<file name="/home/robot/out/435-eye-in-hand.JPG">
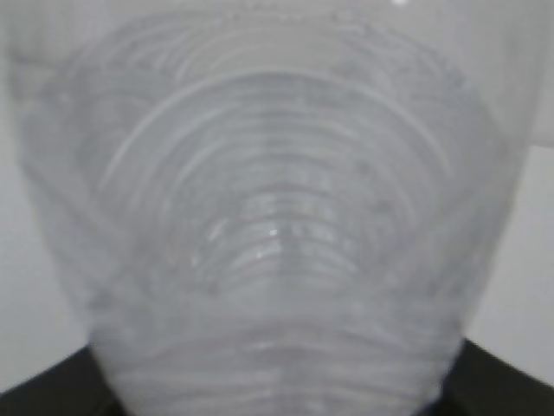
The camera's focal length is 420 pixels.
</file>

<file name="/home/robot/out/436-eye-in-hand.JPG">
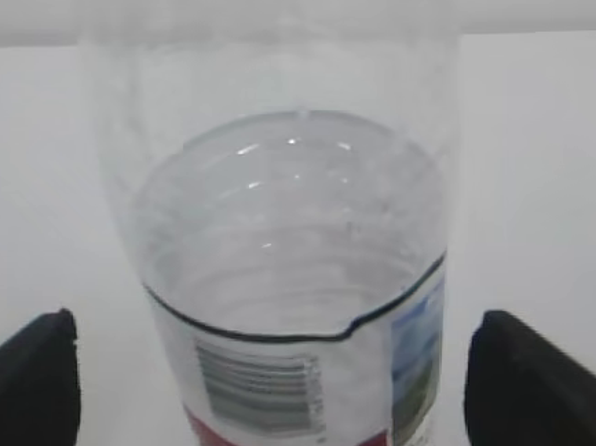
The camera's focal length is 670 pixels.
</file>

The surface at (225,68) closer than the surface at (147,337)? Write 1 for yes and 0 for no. 0
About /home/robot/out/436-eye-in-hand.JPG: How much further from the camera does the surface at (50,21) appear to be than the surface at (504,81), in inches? 3 inches
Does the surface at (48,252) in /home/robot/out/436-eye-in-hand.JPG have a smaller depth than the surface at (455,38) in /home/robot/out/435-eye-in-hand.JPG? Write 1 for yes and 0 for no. 1
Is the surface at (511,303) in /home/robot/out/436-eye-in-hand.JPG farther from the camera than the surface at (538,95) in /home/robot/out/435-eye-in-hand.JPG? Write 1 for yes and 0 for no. 0
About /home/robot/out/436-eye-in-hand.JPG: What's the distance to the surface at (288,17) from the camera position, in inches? 17 inches
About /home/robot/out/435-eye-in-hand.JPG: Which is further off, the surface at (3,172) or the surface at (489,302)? the surface at (3,172)
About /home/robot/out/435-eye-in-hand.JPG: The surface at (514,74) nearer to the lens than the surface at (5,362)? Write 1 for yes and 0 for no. 0
